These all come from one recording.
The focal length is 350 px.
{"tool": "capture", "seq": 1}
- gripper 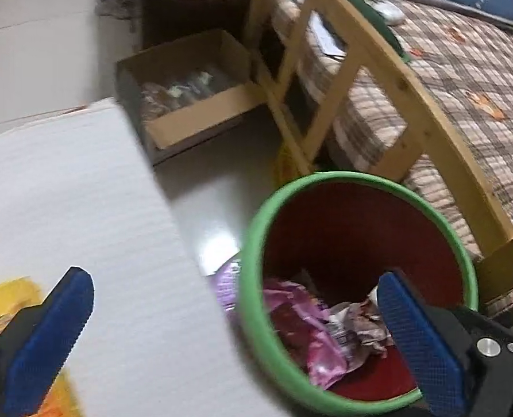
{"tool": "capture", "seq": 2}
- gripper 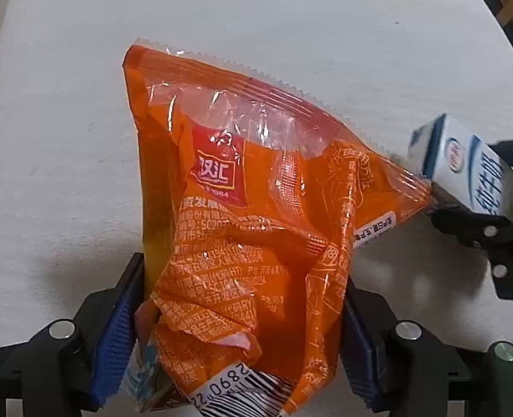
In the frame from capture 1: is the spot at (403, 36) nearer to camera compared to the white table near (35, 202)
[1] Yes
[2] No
[2]
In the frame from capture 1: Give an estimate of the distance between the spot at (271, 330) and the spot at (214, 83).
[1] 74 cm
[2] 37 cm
[1]
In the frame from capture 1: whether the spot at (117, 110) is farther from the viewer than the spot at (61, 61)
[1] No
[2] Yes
[1]
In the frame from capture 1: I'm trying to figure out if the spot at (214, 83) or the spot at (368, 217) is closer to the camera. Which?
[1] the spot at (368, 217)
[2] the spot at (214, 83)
[1]
